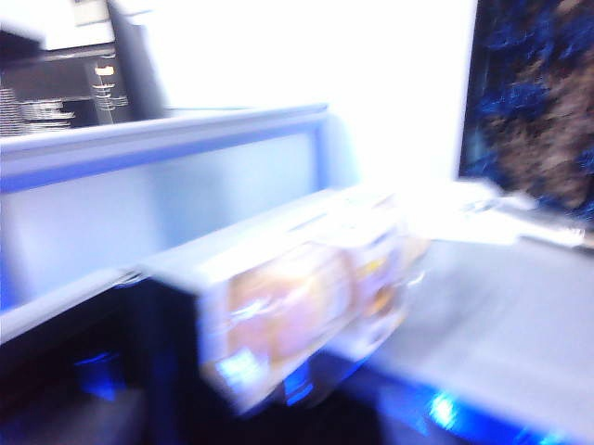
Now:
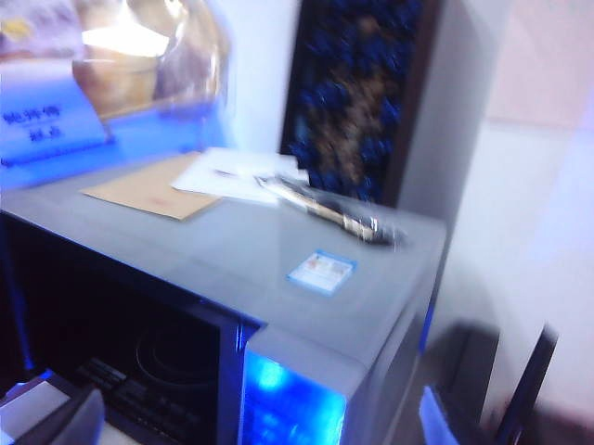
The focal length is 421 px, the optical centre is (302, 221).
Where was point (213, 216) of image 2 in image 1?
[436, 268]
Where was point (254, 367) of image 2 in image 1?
out of view
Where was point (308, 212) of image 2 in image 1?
[580, 249]
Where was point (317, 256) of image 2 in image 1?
out of view
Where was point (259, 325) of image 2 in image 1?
out of view
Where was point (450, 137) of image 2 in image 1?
out of view
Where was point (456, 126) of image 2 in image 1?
out of view
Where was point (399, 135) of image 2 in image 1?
out of view
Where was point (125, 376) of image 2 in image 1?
out of view
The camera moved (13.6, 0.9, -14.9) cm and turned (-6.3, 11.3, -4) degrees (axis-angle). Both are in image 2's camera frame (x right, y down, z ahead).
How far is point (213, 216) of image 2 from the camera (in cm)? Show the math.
Same point in image 1: (436, 268)
Lens distortion: small
Without the rotation = (436, 268) rotated by (6.3, -11.3, 4) degrees = (346, 226)
Shift in x = 346 − 213 = 133 px
Pixels from centre = 346 − 302 = 44 px
Depth = (focal length × move right − pixels from centre × move ahead) / shift = (421 × 13.6 − 44 × (-14.9)) / 133 = (5725.6 − (-655.6)) / 133 = 6381.2 / 133 = 48.0 cm
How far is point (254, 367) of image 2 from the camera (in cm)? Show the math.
Same point in image 1: out of view, so can't triangulate
Estimated depth ≈ 29.6 cm
